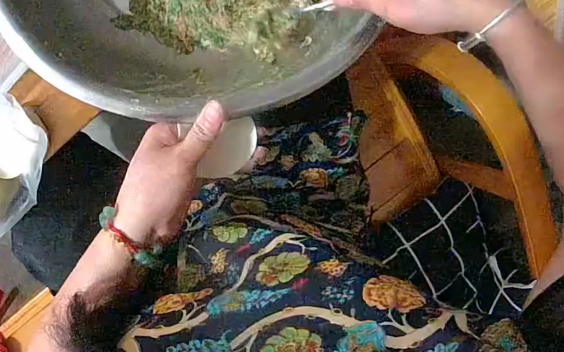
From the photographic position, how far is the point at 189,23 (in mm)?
393

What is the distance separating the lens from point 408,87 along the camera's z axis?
2.149ft

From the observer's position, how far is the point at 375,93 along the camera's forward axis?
0.637m

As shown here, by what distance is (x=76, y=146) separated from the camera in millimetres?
533

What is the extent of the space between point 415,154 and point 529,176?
0.213 m

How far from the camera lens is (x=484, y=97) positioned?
20.32 inches

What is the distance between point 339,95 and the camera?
497 millimetres

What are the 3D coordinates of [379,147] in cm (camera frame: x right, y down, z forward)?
(16.4, -4.9, 65.0)

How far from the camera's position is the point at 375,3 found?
0.264 metres

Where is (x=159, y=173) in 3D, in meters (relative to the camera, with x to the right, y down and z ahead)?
(-0.091, -0.003, 0.285)

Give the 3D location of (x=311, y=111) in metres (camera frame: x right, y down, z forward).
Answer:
(0.037, -0.079, 0.476)

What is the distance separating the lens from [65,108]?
0.396 metres

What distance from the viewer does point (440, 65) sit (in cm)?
54.0
